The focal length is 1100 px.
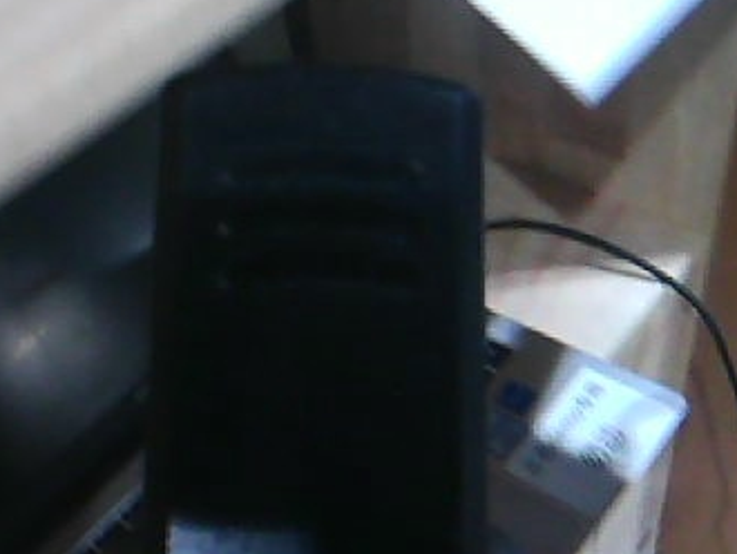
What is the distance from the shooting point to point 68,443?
568 mm

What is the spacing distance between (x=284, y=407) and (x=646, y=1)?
21.2 centimetres

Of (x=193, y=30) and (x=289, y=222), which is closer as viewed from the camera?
(x=289, y=222)

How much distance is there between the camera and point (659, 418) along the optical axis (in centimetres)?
57.2

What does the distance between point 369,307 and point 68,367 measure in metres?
0.499

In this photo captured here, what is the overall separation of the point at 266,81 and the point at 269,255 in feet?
0.056

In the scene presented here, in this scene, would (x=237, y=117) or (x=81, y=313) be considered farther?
(x=81, y=313)

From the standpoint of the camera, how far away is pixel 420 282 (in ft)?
0.326

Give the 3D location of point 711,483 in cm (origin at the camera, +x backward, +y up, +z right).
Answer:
(-102.6, -19.1, 31.6)

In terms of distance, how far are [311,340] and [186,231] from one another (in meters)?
0.015

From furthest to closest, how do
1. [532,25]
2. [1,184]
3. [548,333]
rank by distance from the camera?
[548,333], [532,25], [1,184]

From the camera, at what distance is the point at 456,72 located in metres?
0.730

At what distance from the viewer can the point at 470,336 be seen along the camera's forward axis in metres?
0.100

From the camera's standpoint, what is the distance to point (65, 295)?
22.35 inches

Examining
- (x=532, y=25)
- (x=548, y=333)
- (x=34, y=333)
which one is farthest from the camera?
(x=548, y=333)

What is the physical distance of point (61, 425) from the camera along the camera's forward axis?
56.5cm

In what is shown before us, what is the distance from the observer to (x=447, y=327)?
3.90 inches

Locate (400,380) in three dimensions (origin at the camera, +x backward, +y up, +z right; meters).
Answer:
(-0.098, -0.009, 0.003)

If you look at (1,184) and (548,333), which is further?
(548,333)

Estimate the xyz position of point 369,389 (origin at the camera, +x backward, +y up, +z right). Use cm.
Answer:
(-9.7, -1.0, 0.0)

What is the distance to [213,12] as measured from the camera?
263 mm

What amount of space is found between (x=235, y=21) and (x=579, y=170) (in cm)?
48.0
